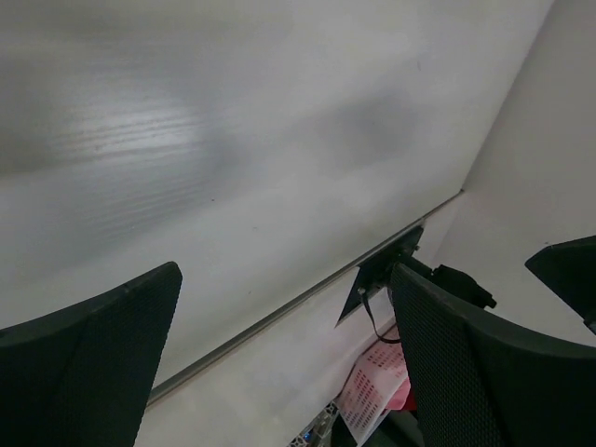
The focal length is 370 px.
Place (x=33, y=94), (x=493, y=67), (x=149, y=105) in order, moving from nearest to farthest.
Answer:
(x=33, y=94), (x=149, y=105), (x=493, y=67)

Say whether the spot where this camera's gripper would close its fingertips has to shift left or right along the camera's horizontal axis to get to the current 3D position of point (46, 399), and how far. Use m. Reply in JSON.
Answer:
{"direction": "left", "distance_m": 0.043}

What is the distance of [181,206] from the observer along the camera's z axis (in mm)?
216

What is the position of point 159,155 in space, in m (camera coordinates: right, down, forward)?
(-0.071, -0.036, 0.187)

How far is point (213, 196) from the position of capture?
232mm

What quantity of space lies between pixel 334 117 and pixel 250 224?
0.345ft

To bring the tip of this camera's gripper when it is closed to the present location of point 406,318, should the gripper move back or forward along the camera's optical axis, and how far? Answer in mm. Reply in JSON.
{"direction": "back", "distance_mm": 26}

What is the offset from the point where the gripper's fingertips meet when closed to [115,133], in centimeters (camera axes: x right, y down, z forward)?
(-7.6, -5.9, 1.5)

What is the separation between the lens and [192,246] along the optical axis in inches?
9.48

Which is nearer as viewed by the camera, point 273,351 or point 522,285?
point 273,351

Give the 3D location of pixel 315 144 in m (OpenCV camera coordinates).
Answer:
(0.013, -0.063, 0.283)

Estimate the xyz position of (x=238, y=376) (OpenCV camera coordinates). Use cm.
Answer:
(-6.2, 15.8, 38.4)

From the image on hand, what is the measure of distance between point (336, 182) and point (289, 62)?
5.49 inches

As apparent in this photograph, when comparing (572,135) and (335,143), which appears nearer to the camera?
(335,143)

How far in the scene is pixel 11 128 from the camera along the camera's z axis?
0.135m

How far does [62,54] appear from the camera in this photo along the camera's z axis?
0.134 meters

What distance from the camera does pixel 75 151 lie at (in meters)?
0.156

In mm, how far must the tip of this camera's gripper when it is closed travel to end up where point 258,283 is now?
186

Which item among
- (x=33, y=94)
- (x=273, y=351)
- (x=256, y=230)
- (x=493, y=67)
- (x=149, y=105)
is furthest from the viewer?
(x=493, y=67)

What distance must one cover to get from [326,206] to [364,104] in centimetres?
9.7

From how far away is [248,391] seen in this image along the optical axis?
0.429m

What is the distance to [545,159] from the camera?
63.4cm

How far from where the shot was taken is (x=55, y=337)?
0.074m

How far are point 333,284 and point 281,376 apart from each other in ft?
0.502

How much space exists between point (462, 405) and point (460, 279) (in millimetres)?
456

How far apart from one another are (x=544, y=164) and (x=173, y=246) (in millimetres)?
667

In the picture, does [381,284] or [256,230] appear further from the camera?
[381,284]
